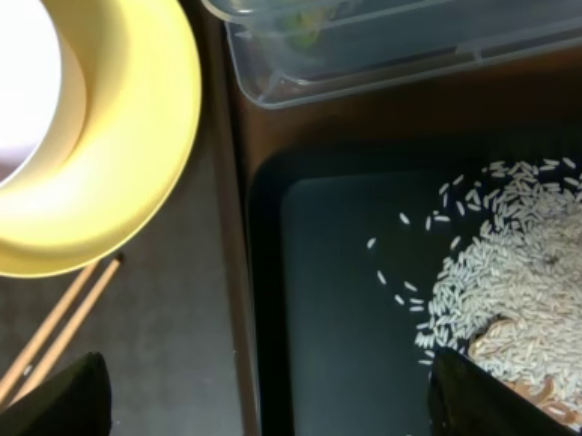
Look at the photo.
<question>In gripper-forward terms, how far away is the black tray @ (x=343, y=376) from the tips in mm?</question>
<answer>114 mm.</answer>
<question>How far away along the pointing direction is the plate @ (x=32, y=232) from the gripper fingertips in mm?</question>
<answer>170 mm.</answer>
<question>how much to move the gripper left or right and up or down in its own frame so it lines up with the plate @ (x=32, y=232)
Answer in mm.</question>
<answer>Left 128 mm; down 50 mm.</answer>
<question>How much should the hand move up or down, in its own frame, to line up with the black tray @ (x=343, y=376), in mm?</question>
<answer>Down 102 mm.</answer>
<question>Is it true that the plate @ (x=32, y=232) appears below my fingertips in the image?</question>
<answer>No.</answer>
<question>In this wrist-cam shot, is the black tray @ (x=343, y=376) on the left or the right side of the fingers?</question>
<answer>Right.</answer>
